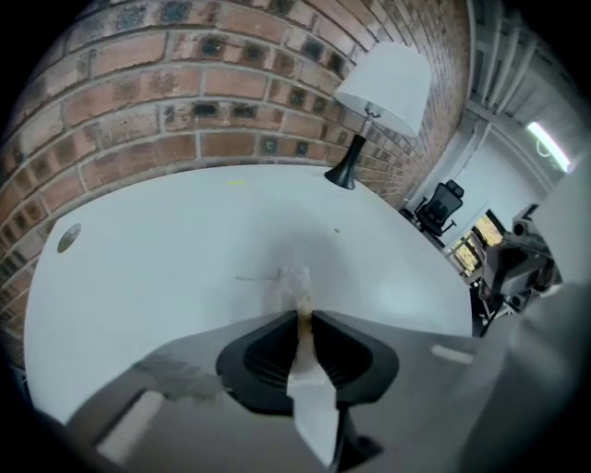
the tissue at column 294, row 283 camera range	5.2 in.
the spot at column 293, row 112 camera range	9.8 in.
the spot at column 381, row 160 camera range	24.5 in.
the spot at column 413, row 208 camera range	96.1 in.
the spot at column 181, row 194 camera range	6.7 in.
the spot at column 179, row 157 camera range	7.5 in.
